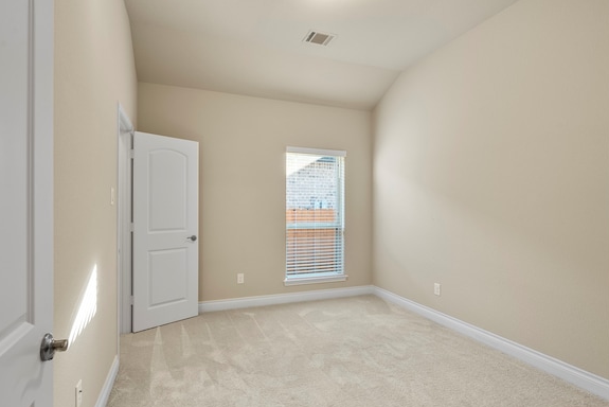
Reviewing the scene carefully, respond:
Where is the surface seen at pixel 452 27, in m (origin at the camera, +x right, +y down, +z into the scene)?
(1.42, -1.69, 3.23)

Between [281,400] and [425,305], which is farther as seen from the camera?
[425,305]

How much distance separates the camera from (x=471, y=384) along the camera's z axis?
92.6 inches

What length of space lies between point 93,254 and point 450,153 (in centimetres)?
325

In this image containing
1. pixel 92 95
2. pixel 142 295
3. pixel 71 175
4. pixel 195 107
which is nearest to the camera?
pixel 71 175

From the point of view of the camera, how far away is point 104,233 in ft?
7.10

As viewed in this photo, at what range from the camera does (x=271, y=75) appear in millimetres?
3907

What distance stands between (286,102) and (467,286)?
302 cm

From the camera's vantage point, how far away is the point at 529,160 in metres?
2.74

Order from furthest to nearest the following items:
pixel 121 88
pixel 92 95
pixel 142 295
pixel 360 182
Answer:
pixel 360 182 → pixel 142 295 → pixel 121 88 → pixel 92 95

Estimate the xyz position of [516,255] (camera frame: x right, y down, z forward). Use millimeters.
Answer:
(1789, 444, 2833)

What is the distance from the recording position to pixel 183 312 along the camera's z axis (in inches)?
142

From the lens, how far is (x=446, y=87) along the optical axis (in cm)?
351

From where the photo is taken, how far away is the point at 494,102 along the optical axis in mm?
3015

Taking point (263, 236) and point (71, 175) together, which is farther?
point (263, 236)

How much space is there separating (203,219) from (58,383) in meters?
2.66

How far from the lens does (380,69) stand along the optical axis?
4.10 m

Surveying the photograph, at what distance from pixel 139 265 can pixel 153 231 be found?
361 millimetres

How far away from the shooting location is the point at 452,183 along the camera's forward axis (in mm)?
3439

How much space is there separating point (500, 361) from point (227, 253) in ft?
9.64

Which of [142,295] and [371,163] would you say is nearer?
[142,295]

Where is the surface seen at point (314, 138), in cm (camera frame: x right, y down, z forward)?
(13, -88, 449)

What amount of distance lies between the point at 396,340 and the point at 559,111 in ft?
7.56
